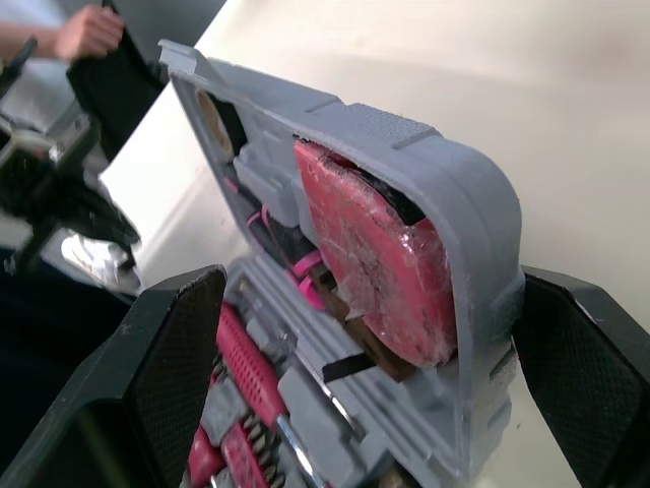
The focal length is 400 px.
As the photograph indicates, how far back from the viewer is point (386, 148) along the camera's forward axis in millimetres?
79

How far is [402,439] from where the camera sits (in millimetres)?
158

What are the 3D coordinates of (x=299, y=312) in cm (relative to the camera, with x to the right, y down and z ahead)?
(-1.6, 3.7, 22.5)

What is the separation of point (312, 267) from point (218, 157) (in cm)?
8.7

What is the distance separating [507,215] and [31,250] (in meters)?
0.318

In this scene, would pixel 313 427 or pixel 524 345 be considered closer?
pixel 524 345

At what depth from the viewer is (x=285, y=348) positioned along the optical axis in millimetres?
223

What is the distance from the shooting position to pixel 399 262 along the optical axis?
0.081 meters

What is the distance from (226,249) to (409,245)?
259 mm

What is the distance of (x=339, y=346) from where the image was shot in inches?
7.79

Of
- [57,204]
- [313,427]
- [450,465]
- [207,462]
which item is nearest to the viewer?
[450,465]

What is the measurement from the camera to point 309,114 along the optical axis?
10.4 centimetres

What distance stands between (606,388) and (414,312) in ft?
0.116

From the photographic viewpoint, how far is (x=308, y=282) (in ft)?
0.582

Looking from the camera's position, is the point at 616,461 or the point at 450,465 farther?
the point at 450,465

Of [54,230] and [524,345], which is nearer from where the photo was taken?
[524,345]

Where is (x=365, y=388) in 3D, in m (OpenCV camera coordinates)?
(0.017, 0.064, 0.179)

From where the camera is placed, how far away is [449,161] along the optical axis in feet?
0.239

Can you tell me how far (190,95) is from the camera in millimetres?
188

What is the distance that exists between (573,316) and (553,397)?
0.059ft

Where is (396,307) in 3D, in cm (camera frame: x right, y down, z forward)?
(1.6, 1.4, 9.4)

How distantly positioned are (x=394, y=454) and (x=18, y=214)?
0.924 ft

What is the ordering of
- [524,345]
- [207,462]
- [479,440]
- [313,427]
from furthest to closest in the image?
[207,462] → [313,427] → [479,440] → [524,345]
